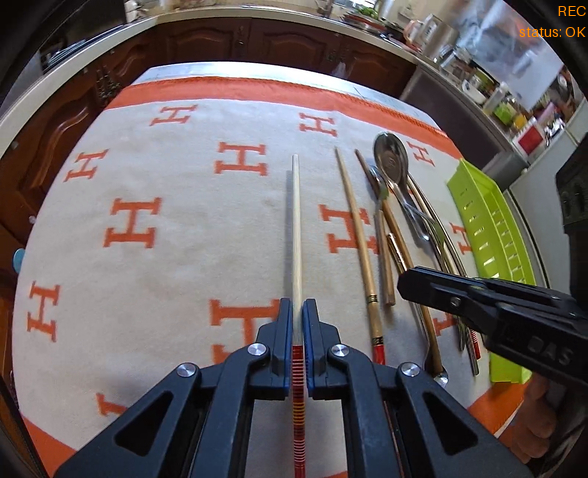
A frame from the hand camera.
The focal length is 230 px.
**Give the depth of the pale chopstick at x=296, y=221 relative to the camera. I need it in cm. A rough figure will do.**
16 cm

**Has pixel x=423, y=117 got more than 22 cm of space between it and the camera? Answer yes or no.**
Yes

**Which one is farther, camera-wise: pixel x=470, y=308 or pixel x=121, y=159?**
Pixel x=121, y=159

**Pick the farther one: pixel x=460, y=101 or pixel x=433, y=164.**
Pixel x=460, y=101

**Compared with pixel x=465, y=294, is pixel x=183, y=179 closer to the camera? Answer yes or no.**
No

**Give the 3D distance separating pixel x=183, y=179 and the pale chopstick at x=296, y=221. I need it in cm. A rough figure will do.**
10 cm

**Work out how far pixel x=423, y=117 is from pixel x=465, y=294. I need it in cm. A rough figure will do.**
52 cm

